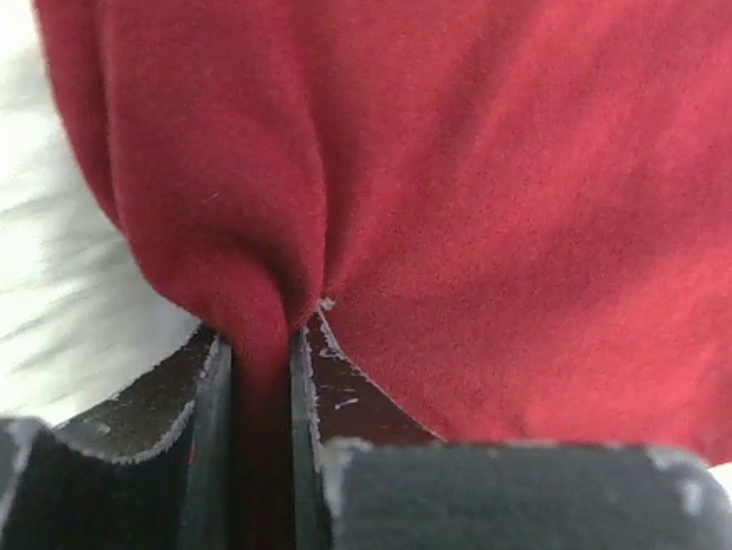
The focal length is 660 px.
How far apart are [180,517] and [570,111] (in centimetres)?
13.4

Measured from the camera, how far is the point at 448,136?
0.148m

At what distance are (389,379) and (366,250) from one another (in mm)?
34

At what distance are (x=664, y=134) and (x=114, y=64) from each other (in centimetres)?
14.6

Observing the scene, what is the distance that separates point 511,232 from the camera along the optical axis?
0.543ft

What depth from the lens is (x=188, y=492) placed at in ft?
0.255

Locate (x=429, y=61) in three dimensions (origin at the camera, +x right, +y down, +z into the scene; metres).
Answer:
(0.014, -0.046, 0.140)

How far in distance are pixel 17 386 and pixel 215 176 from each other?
0.064 meters

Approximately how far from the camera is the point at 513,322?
17.5 centimetres

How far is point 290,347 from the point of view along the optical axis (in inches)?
4.73

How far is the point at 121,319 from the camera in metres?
0.140

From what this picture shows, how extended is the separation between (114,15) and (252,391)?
0.071 meters

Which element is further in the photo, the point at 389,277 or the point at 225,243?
the point at 389,277

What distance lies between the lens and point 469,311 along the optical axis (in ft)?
0.549

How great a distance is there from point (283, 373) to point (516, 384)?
87mm

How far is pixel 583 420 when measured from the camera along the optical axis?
0.206 m

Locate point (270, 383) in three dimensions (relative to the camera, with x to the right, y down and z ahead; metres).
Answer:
(-0.017, 0.019, 0.116)

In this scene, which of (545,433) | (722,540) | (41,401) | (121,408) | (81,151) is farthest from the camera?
(545,433)

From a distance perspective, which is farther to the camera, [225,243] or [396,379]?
[396,379]

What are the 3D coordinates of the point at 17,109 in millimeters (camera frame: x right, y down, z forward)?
(-64, -30, 113)

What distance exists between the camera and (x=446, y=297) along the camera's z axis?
162 mm

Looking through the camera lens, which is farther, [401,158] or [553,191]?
[553,191]

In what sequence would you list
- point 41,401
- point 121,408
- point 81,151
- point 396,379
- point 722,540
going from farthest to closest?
point 396,379
point 41,401
point 81,151
point 121,408
point 722,540
